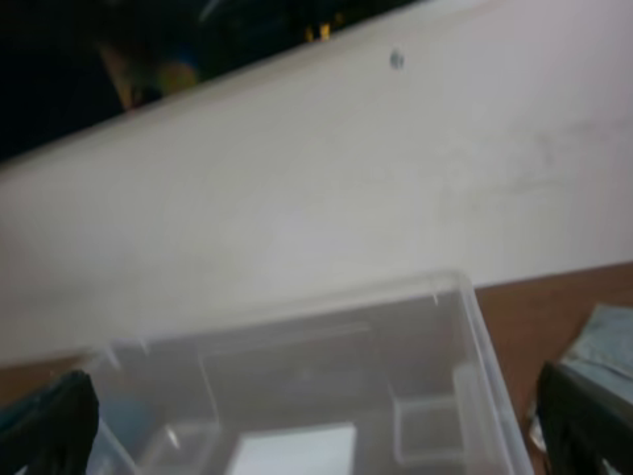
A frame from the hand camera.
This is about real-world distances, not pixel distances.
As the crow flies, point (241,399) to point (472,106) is 458 mm.
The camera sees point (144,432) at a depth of 480 mm.
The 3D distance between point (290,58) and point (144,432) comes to 504 mm.
